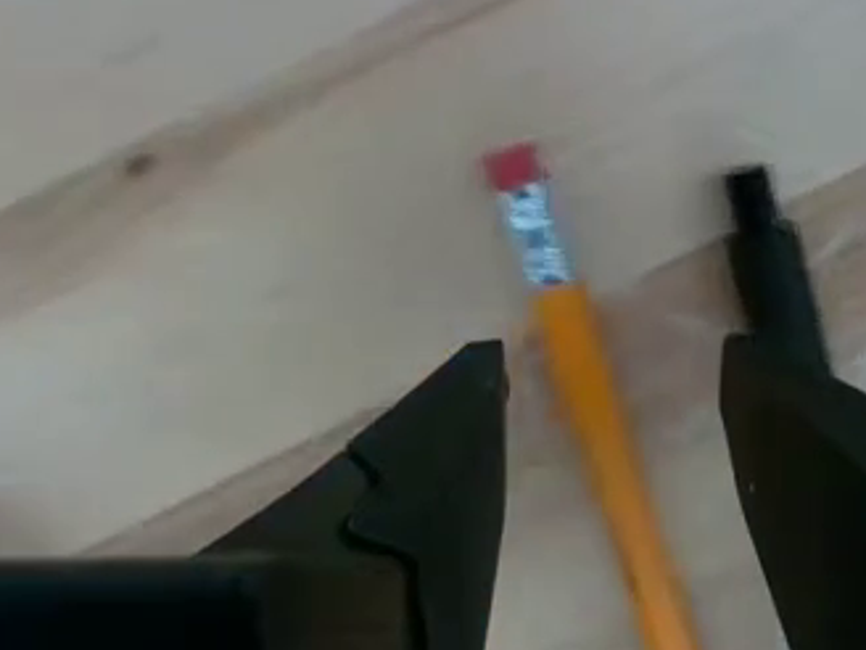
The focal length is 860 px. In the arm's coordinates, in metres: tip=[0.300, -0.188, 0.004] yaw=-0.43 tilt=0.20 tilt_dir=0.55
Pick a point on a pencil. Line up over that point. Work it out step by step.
Pencil: at (579, 365)
Going straight down, the gripper lands at: (587, 327)
Gap right in the picture: about -0.002 m
Gap up in the picture: about -0.006 m
Picture right, in the arm's axes = (cos(yaw), sin(yaw)) = (cos(-0.43), sin(-0.43)) = (0.909, -0.417)
Picture up, in the arm's axes = (-sin(yaw), cos(yaw)) = (0.417, 0.909)
Move = gap right * picture right + gap up * picture up = -0.002 * (0.909, -0.417) + (-0.006) * (0.417, 0.909) = (-0.004, -0.005) m
Goal = tip + move = (0.300, -0.188) + (-0.004, -0.005) = (0.296, -0.193) m
Distance to move = sqrt((-0.004)^2 + (-0.005)^2) = 0.006 m
Already lined up (within 0.02 m)? 0.006 < 0.02, so yes
